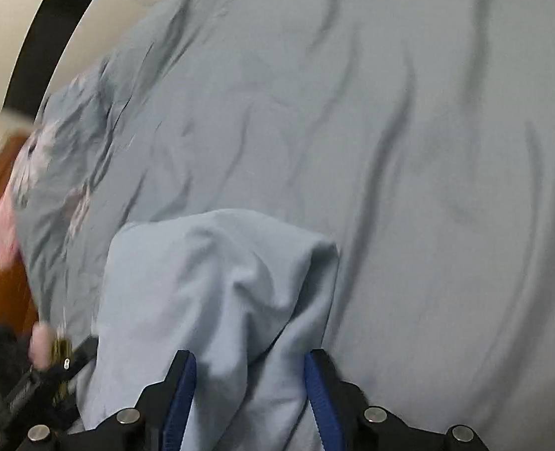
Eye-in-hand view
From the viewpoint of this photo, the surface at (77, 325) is 46 cm away.
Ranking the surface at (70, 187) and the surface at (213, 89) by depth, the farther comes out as the surface at (70, 187).
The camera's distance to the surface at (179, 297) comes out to 13 cm.
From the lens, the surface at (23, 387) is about 16 cm away.
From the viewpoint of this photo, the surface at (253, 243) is 14 cm away.
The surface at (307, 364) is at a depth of 11 cm.
